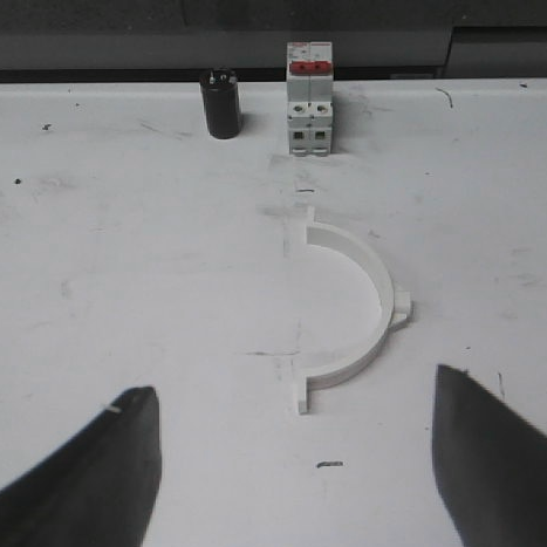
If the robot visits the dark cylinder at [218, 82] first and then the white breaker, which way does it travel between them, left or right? right
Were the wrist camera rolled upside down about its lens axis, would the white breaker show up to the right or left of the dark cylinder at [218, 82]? left
